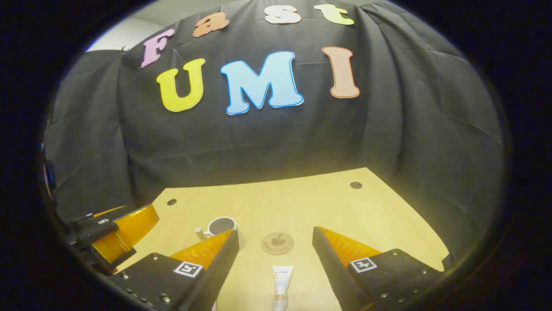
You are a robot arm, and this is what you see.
Query: Looking at this photo, what's the depth of the surface at column 315, row 267?
Result: 0.264 metres.
Query: Looking at this photo, what's the depth of the surface at column 238, row 141?
Result: 0.731 metres.
Query: Looking at this photo, what's the depth of the surface at column 305, row 229?
Result: 0.397 metres.
Query: Looking at this photo, what's the depth of the surface at column 330, row 86?
Result: 0.624 metres.
Query: Looking at this photo, what's the depth of the surface at column 265, row 208?
Result: 0.517 metres.
Query: Looking at this photo, what's the depth of the surface at column 370, row 250?
Result: 0.078 metres.
